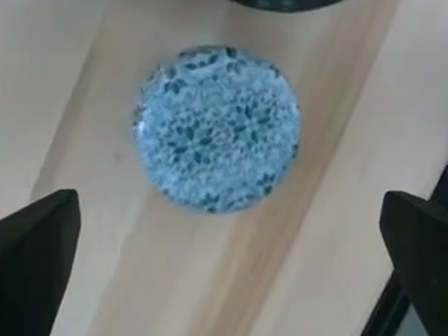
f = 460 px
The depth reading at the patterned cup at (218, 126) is 16.2 cm.
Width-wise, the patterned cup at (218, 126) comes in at 6.0 cm.
